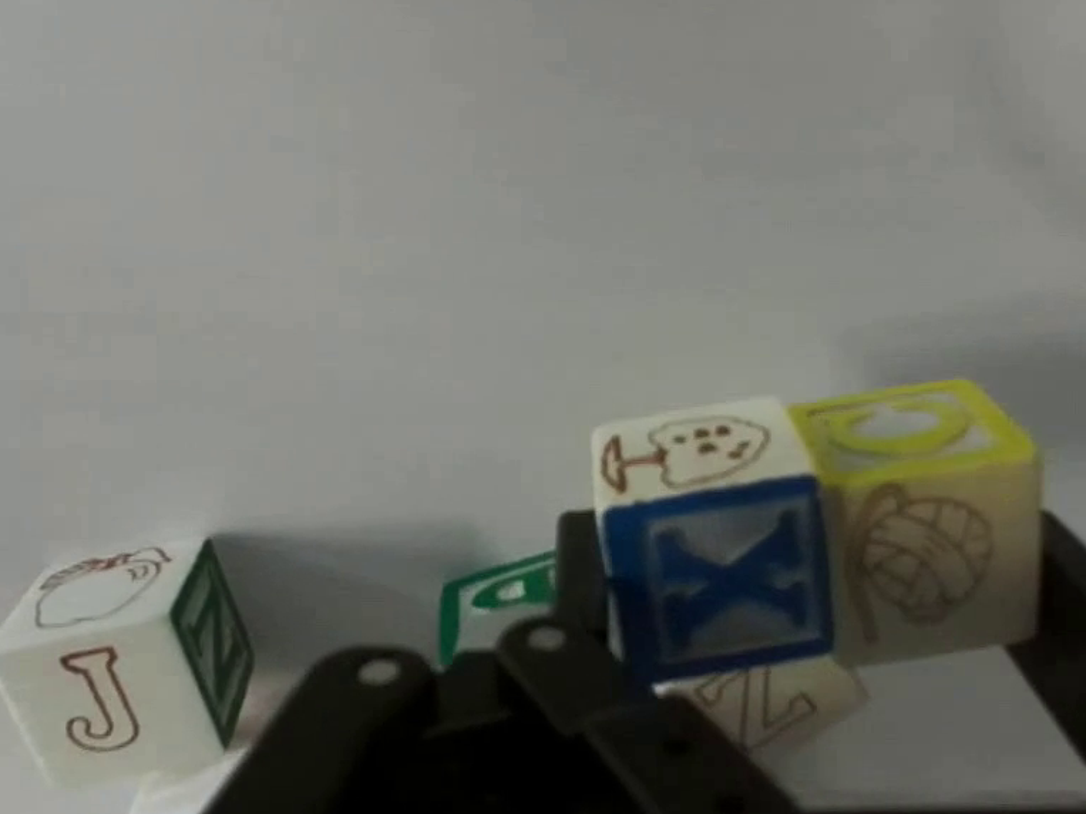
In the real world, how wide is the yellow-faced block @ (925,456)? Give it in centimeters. 2.9 centimeters
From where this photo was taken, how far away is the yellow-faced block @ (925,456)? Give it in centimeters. 14.3 centimeters
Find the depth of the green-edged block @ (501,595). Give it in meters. 0.197 meters
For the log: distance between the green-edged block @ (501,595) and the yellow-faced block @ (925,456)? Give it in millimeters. 88 millimeters
